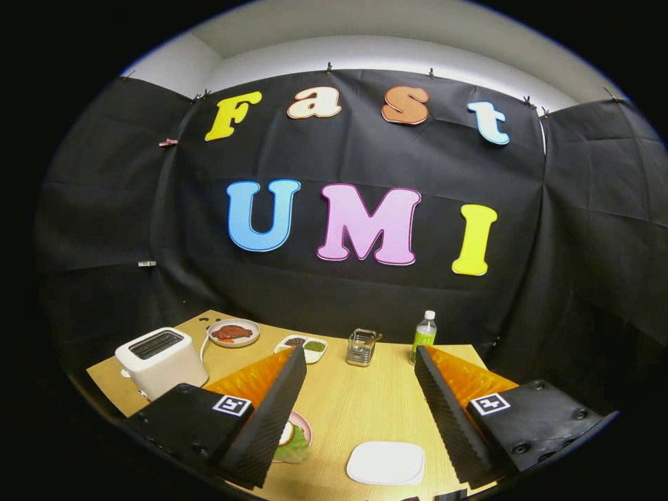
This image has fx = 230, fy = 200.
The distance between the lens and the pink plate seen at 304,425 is 33.8 cm.
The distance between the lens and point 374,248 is 83.0 cm.
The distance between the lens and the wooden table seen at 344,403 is 43.4 cm.
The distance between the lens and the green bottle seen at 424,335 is 58.2 cm.
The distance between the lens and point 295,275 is 89.2 cm.
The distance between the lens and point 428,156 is 76.4 cm.
